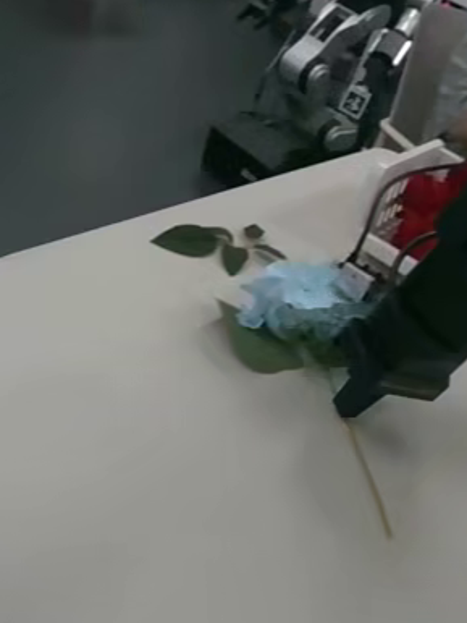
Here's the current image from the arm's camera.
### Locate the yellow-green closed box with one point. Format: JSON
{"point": null}

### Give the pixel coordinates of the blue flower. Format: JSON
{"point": [296, 296]}

